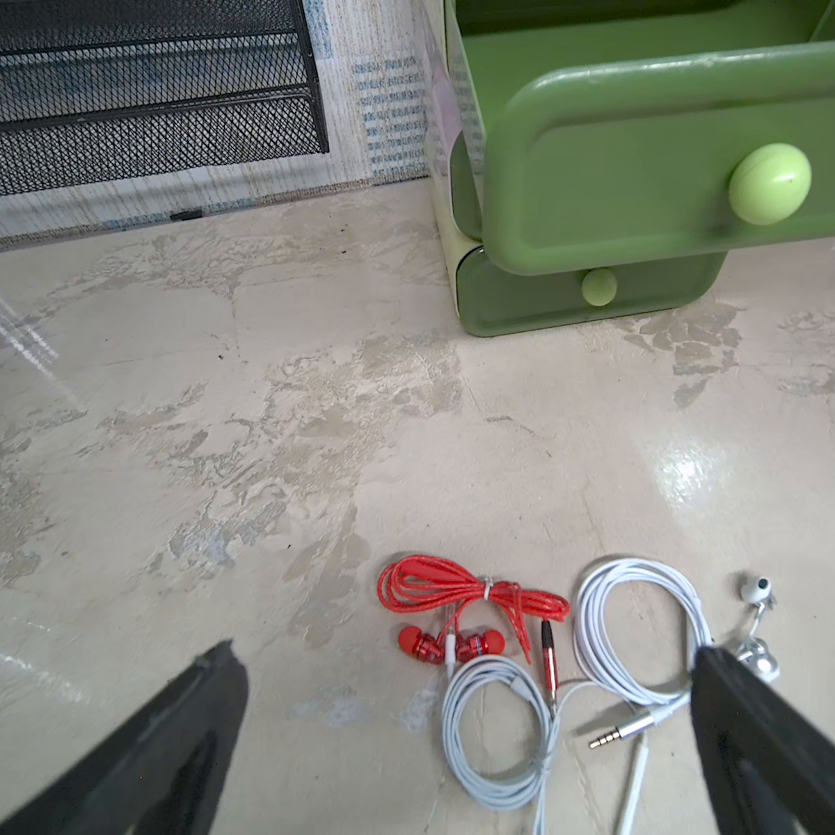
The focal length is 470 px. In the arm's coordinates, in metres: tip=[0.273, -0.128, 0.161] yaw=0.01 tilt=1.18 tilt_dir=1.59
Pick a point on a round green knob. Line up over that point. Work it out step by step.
Round green knob: pixel (774, 175)
Spot straight below the gripper: (478, 760)
Gap right in the image ≈ 0.098 m
Gap up in the image ≈ 0.127 m
Image right, in the arm's axes = (cos(yaw), sin(yaw)) = (cos(0.01), sin(0.01)) = (1.000, 0.010)
Image up, in the arm's axes = (-sin(yaw), cos(yaw)) = (-0.010, 1.000)
Move = gap right · image right + gap up · image up = 0.098 · (1.000, 0.010) + 0.127 · (-0.010, 1.000) = (0.097, 0.128) m
Goal = tip + move = (0.273, -0.128) + (0.097, 0.128) = (0.370, 0.000) m
Distance to move = √(0.097² + 0.128²) = 0.161 m
Lined up before moving (within 0.02 m)? 0.161 ≥ 0.02, so no
